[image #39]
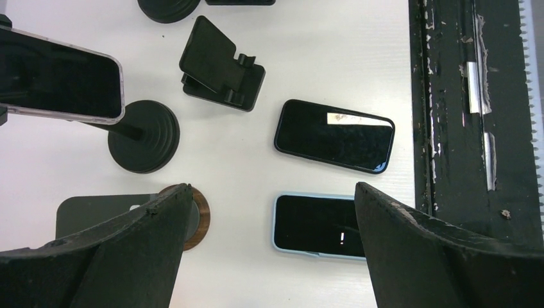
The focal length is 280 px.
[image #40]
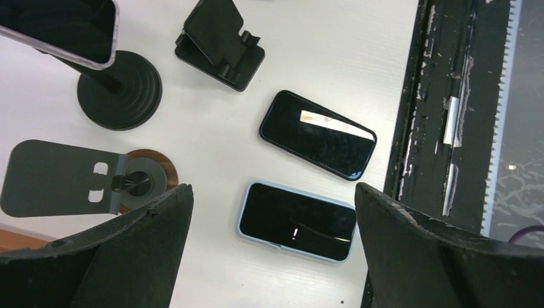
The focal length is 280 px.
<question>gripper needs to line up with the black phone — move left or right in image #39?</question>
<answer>Left</answer>
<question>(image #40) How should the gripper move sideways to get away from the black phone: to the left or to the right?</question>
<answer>Right</answer>
